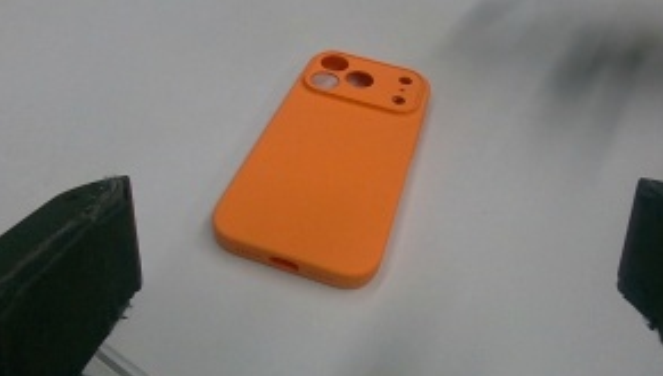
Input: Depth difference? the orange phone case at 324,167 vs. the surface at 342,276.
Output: 3 cm, approximately.
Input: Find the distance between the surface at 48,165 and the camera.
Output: About 24 cm.
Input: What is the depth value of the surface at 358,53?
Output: It's about 33 cm away.
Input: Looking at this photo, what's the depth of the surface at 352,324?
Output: The surface at 352,324 sits about 20 cm away.
